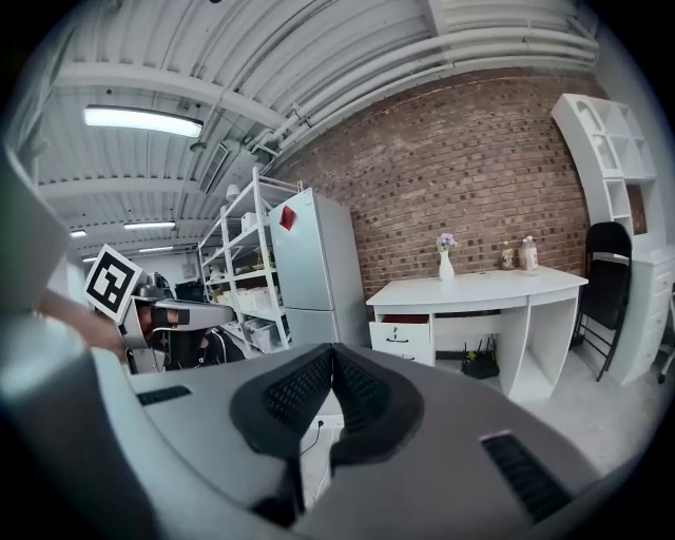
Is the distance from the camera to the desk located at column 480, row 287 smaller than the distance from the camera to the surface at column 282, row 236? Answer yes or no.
yes
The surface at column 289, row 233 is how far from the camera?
approximately 116.7 cm
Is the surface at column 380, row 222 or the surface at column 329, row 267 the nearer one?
the surface at column 329, row 267
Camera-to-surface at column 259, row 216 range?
approximately 130.7 cm
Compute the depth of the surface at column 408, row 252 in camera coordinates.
approximately 127.0 cm
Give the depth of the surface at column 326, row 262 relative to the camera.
approximately 105.4 cm
